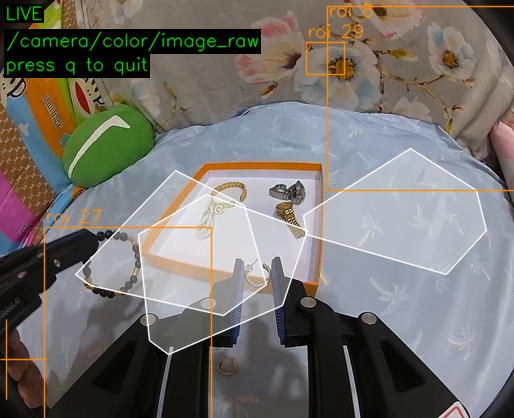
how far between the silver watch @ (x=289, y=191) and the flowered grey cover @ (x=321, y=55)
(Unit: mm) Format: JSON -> {"value_mm": 346}
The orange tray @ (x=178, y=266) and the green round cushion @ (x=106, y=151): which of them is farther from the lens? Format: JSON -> {"value": "green round cushion"}
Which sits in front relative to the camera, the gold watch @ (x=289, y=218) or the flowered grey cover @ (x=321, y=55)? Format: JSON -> {"value": "gold watch"}
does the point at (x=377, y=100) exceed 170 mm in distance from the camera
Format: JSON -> {"value": true}
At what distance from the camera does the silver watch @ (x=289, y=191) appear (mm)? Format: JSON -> {"value_mm": 288}
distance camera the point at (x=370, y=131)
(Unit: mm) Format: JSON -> {"value_mm": 357}
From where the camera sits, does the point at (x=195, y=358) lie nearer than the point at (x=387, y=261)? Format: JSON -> {"value": true}
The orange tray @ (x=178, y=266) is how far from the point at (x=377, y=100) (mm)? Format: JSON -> {"value_mm": 553}
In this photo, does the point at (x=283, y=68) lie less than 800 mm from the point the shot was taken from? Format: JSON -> {"value": true}
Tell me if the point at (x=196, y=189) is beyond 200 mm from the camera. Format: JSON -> {"value": true}
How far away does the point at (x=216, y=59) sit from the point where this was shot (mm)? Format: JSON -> {"value_mm": 381}
